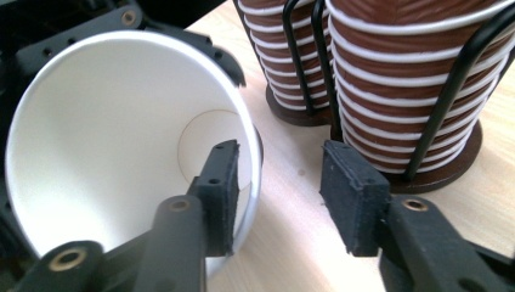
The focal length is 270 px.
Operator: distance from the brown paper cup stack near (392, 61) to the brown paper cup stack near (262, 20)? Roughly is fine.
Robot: roughly 0.11 metres
